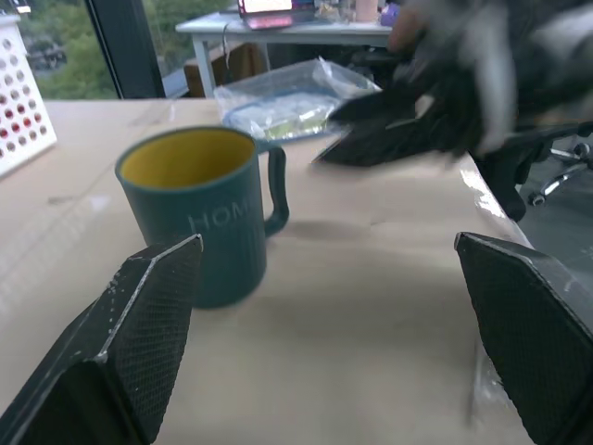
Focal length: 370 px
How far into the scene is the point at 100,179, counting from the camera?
I'd estimate 369 millimetres.
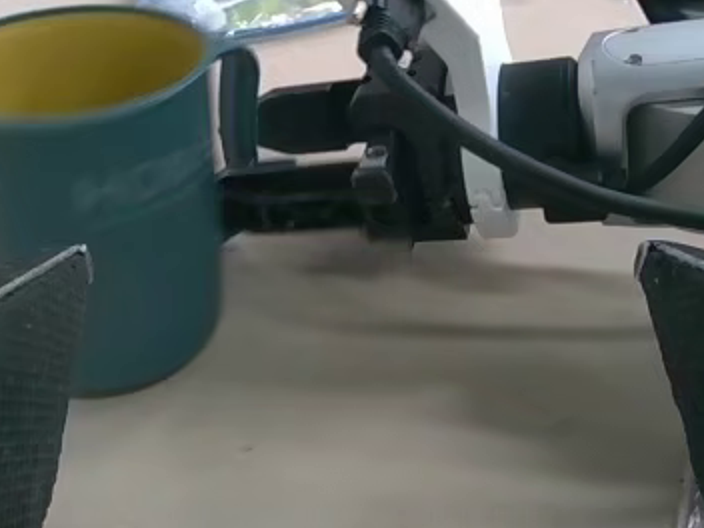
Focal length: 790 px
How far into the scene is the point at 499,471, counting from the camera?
I'd estimate 210 millimetres.
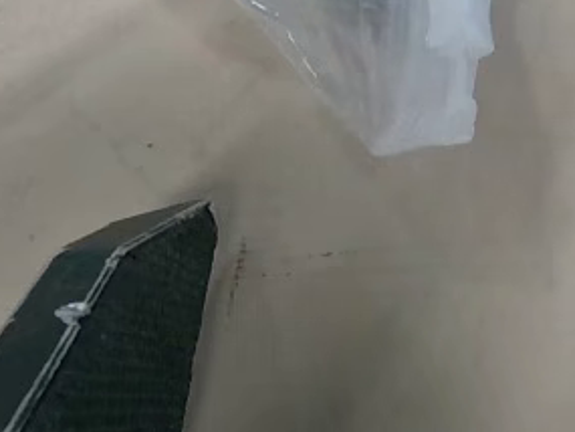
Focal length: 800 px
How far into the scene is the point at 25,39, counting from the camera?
I'd estimate 141 millimetres.
